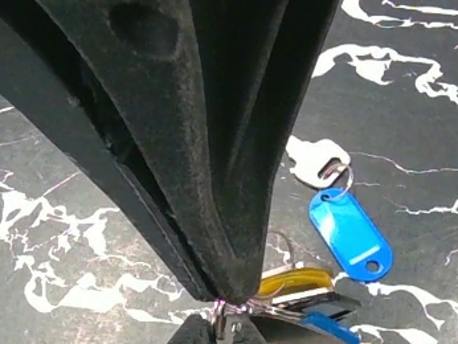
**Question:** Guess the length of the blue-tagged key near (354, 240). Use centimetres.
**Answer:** 4.8

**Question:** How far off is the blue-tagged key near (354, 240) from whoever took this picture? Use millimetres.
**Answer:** 252

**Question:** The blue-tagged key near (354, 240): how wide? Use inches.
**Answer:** 0.9

